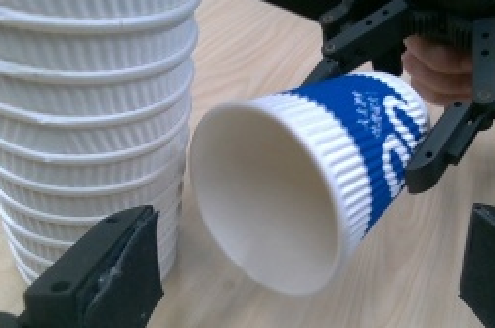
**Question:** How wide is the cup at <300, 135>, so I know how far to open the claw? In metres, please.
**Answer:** The cup at <300, 135> measures 0.087 m across.

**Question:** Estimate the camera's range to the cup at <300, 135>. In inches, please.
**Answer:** The camera sees the cup at <300, 135> at a depth of 5.1 in.

